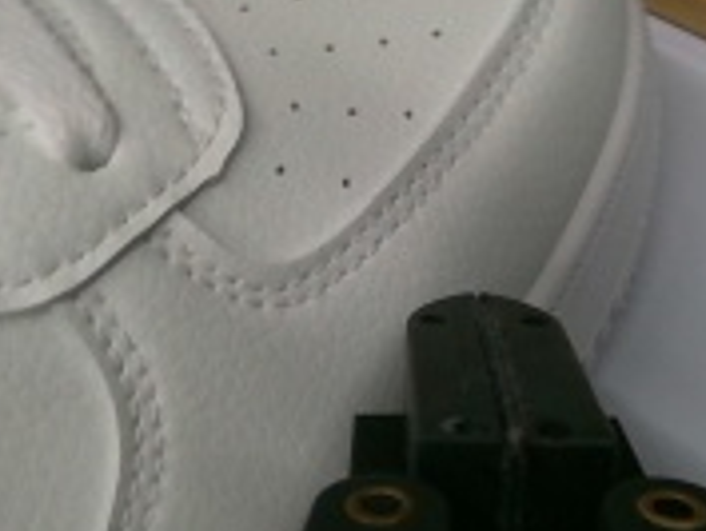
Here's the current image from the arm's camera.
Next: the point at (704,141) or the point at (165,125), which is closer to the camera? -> The point at (165,125).
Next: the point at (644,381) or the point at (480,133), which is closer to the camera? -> The point at (480,133).
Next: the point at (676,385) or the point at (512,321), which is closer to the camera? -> The point at (512,321).
